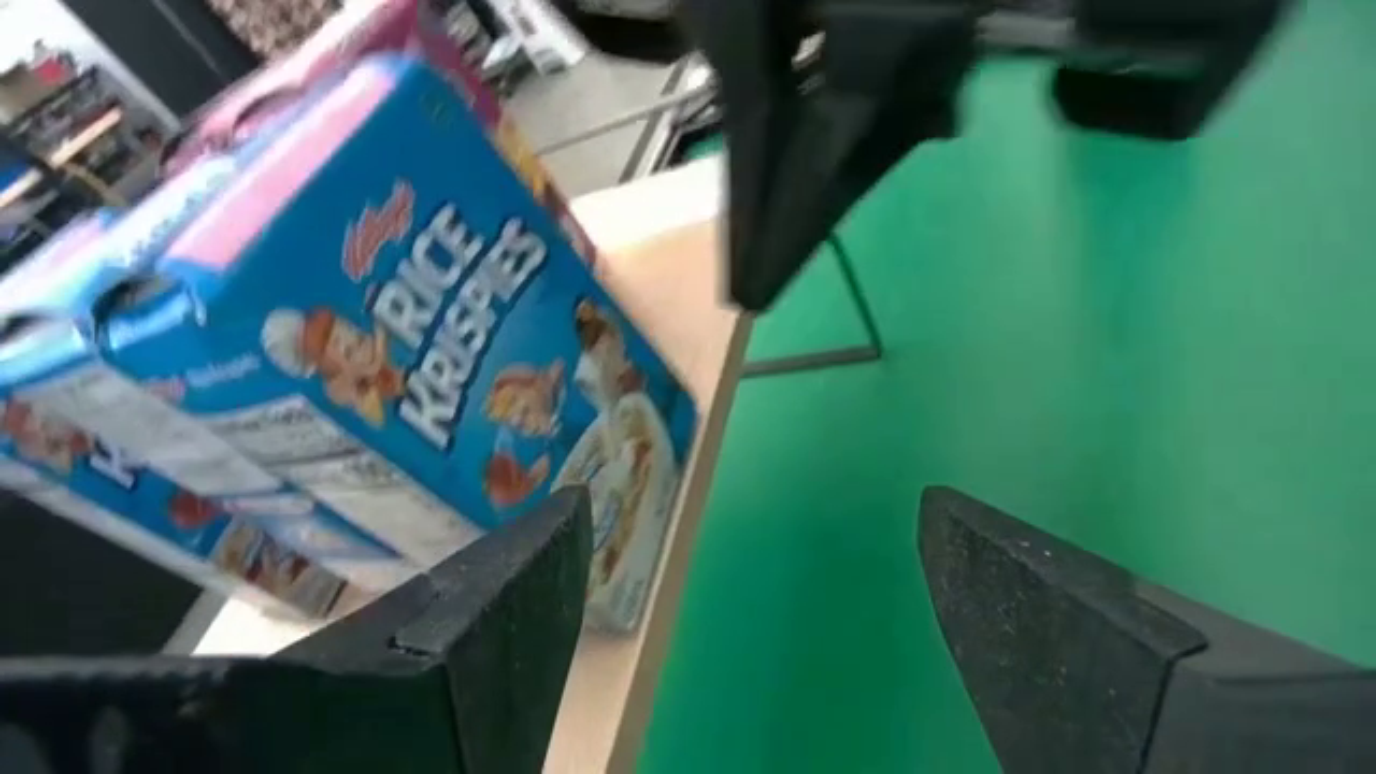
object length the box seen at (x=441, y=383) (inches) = 4.8
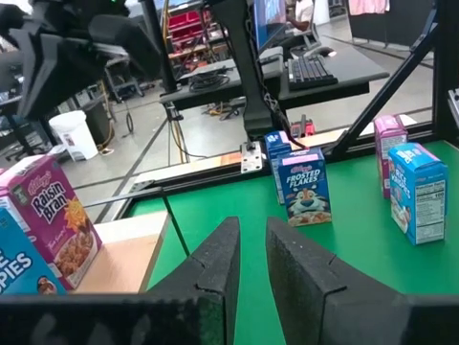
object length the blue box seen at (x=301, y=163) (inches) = 5.0
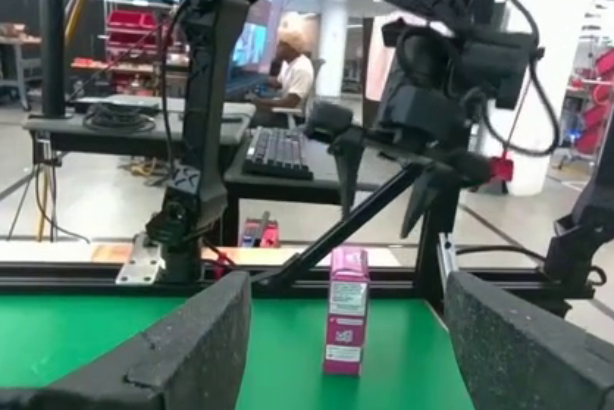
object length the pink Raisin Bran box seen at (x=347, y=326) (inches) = 5.4
